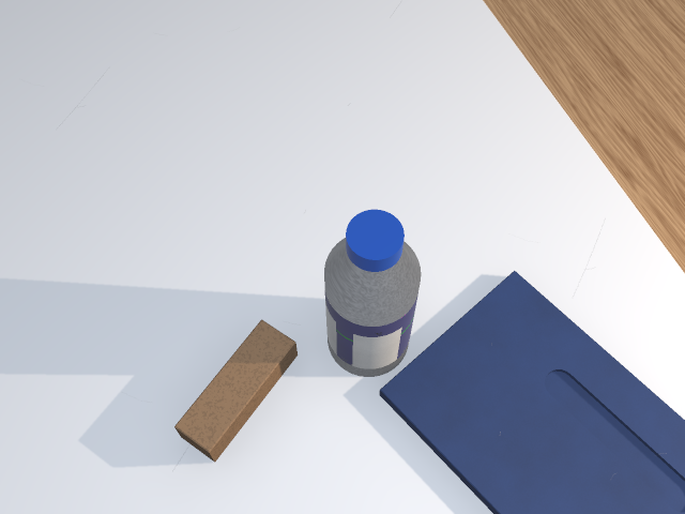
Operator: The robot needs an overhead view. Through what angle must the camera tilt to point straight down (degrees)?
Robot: 28 deg
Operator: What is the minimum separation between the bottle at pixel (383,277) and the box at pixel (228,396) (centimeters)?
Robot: 2 cm
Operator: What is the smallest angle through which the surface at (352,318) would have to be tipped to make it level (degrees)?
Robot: 89 deg
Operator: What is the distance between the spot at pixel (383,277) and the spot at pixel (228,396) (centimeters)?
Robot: 14 cm
